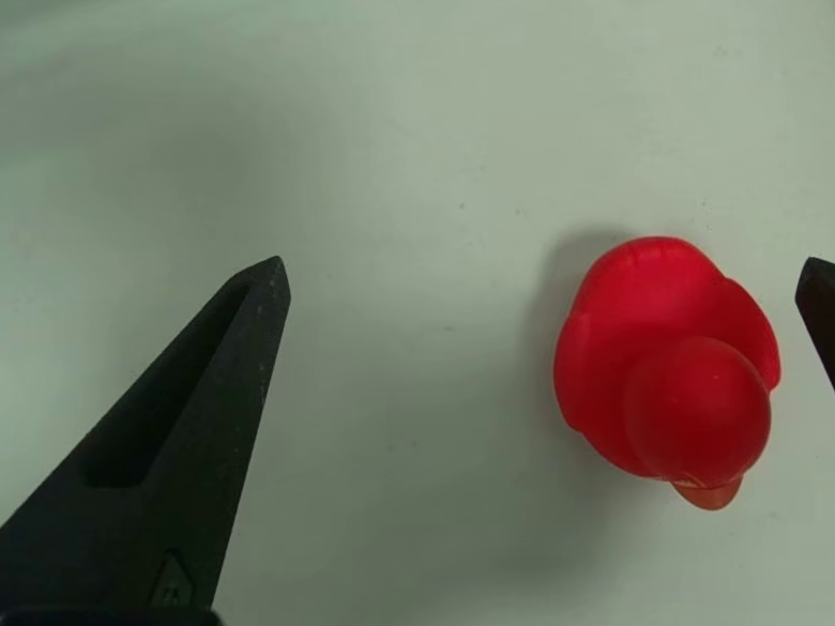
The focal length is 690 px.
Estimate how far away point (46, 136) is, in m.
0.173
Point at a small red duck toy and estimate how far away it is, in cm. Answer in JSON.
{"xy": [666, 367], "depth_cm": 12.5}
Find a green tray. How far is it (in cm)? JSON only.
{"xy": [125, 122], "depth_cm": 17.2}
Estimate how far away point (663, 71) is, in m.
0.168
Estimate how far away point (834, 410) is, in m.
0.159
